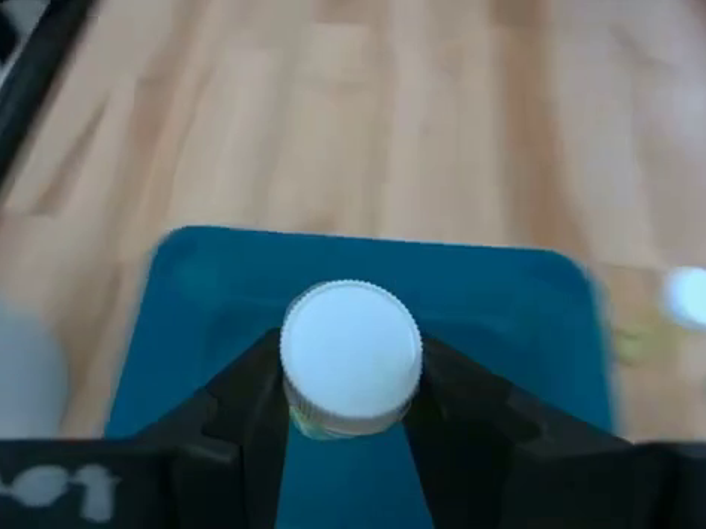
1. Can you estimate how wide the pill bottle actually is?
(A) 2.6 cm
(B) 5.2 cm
(A) 2.6 cm
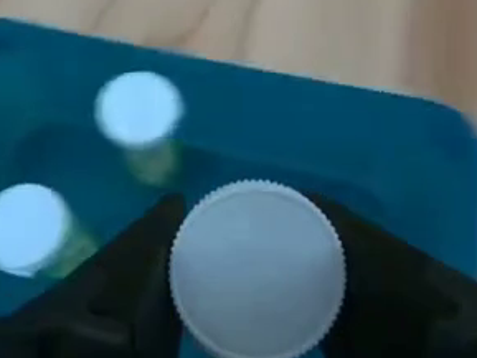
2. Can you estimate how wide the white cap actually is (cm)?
2.6 cm
